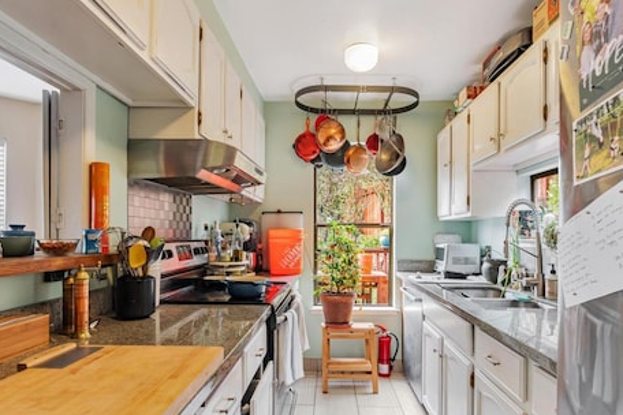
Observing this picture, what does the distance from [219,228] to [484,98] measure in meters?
2.22

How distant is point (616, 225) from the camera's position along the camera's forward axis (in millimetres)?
622

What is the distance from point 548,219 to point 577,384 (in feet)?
4.93

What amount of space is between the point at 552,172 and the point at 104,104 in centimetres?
254

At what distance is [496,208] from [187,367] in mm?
2575

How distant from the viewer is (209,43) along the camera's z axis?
1.94 meters

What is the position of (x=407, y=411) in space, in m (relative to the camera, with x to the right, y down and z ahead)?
(0.69, 1.46, 2.58)

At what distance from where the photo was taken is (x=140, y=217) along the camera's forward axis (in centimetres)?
196

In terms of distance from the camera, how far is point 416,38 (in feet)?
8.41

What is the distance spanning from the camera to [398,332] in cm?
344

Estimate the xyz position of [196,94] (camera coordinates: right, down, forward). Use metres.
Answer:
(-0.52, -0.51, 1.78)

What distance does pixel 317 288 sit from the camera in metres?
3.52

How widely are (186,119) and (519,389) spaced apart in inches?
69.0

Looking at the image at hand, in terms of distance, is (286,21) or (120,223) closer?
(120,223)

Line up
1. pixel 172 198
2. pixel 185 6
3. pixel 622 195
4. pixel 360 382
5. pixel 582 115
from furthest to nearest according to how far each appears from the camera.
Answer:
pixel 360 382 > pixel 172 198 > pixel 185 6 > pixel 582 115 > pixel 622 195

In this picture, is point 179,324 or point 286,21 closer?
point 179,324

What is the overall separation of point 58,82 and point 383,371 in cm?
303

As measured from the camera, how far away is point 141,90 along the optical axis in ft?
5.41

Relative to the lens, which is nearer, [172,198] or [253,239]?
[172,198]

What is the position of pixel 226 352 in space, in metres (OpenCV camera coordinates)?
(-0.24, 0.41, 1.05)

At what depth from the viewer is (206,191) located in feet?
8.47

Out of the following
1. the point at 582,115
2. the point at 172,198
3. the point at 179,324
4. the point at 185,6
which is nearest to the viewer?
the point at 582,115

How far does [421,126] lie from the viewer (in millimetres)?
3653
